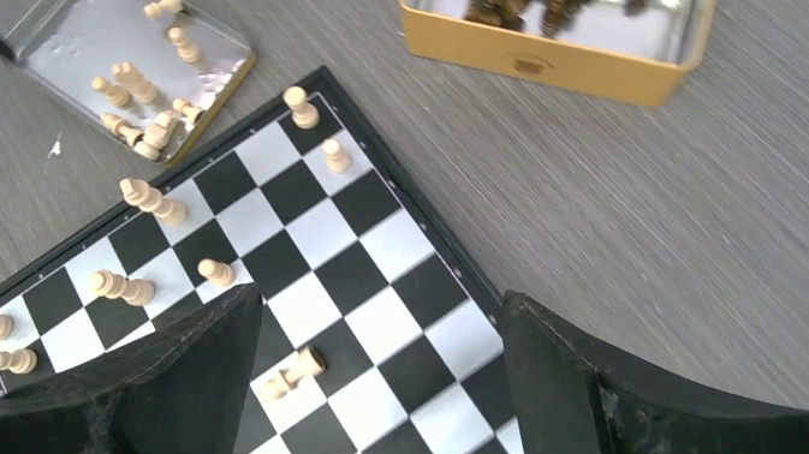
[request] Would a left-to-right scan of this photo reach the toppled pawn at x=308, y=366 before the dozen pale beige wooden chessmen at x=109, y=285?
(1) no
(2) yes
[reply] (1)
[request] Would the dozen pale beige wooden chessmen be on the right or left hand side of a person facing the camera head-on?
(1) left
(2) right
[reply] (2)
[request] A scanner reads this picture one horizontal line at a time, beginning with the top line. Which of the dozen pale beige wooden chessmen or the toppled pawn does it reach first?
(1) the dozen pale beige wooden chessmen
(2) the toppled pawn
[reply] (1)
